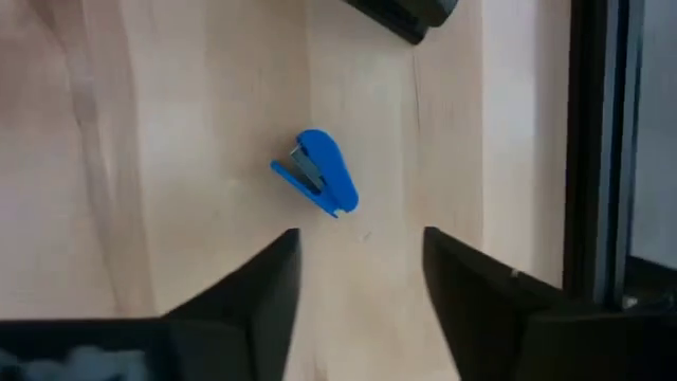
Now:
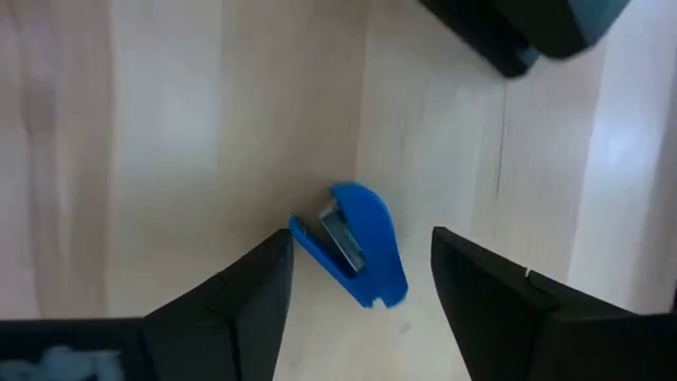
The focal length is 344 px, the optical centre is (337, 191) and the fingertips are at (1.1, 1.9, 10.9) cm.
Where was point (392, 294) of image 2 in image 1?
[349, 204]
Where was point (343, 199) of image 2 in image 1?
[305, 141]
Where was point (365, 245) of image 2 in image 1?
[324, 171]
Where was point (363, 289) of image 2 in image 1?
[327, 202]
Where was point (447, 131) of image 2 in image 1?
[374, 86]
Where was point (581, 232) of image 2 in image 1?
[487, 155]
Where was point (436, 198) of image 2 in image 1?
[372, 132]
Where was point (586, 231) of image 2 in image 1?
[491, 154]
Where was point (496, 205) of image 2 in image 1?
[419, 134]
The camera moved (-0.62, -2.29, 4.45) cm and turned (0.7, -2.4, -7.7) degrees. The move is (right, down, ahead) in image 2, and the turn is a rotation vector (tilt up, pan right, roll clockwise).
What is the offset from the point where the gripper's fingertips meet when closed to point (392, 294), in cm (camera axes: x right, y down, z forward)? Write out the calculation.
Same point in image 1: (349, 204)
Lens distortion: small
Without the rotation = (349, 204) rotated by (-0.7, 2.4, 7.7) degrees = (361, 211)
Disparity in y = 211 - 294 = -83 px
Pixels from centre = 211 - 191 = 20 px
Depth = (focal length · move down - pixels from centre · move ahead) / disparity = (344 · (-2.29) - 20 · 4.45) / (-83) = (-787.76 - 89) / (-83) = -876.76 / (-83) = 10.6 cm
Right of the camera = (x - centre x) · depth / focal length = (392 - 337) · 10.6 / 344 = 1.7 cm
Down from the camera = (y - centre y) · depth / focal length = (294 - 191) · 10.6 / 344 = 3.2 cm
From the fingertips = (right, down, depth) - fingertips = (1.7, 3.2, 10.6) - (1.1, 1.9, 10.9) = (0.6, 1.3, -0.3) cm
Between the fingers? maybe
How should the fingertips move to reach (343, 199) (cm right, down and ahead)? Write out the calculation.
Same point in image 1: (305, 141)
Lens distortion: small
Without the rotation = (305, 141) rotated by (-0.7, 2.4, 7.7) degrees = (326, 143)
Disparity in y = 143 - 199 = -56 px
Pixels from centre = 143 - 191 = -48 px
Depth = (focal length · move down - pixels from centre · move ahead) / disparity = (344 · (-2.29) - (-48) · 4.45) / (-56) = (-787.76 - (-213.6)) / (-56) = -574.16 / (-56) = 10.3 cm
Right of the camera = (x - centre x) · depth / focal length = (343 - 337) · 10.3 / 344 = 0.2 cm
Down from the camera = (y - centre y) · depth / focal length = (199 - 191) · 10.3 / 344 = 0.2 cm
From the fingertips = (right, down, depth) - fingertips = (0.2, 0.2, 10.3) - (1.1, 1.9, 10.9) = (-0.9, -1.7, -0.6) cm
Between the fingers? maybe
